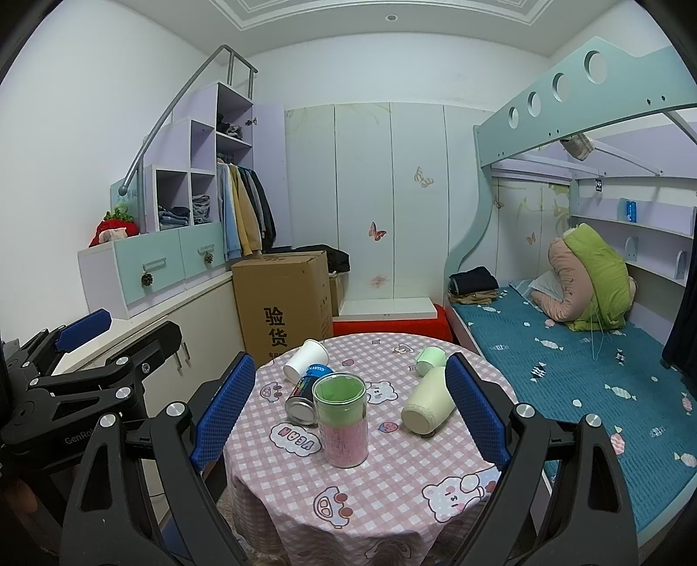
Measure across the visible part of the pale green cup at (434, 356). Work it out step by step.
Physical size ≈ 7.1 cm
Endpoints: (414, 367), (445, 351)
Apparent size = √((445 − 414)² + (367 − 351)²) = 35 px
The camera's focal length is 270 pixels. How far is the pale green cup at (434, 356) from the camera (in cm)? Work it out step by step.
Depth = focal length × physical size ÷ apparent size = 270 × 7.1 ÷ 35 = 54.8 cm
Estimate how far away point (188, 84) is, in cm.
91.3
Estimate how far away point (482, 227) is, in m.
1.749
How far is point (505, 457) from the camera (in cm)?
6.1
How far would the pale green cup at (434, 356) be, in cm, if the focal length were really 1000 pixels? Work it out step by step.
Depth = focal length × physical size ÷ apparent size = 1000 × 7.1 ÷ 35 = 202.9 cm
